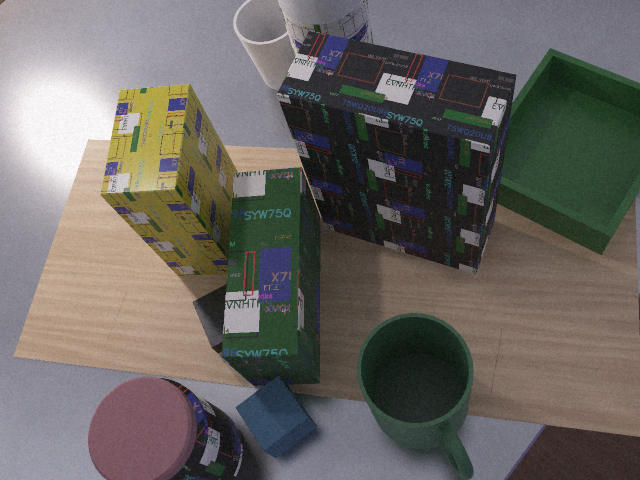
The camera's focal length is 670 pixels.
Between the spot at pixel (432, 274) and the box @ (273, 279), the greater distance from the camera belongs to the spot at pixel (432, 274).
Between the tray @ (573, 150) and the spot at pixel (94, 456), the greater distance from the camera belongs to the tray @ (573, 150).
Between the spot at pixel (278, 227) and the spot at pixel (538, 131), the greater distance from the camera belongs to the spot at pixel (538, 131).
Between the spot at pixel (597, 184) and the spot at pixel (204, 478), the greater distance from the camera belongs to the spot at pixel (597, 184).
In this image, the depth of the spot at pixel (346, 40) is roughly 465 mm.
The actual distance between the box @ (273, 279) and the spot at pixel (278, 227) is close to 45 mm.
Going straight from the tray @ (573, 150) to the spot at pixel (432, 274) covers 182 mm.
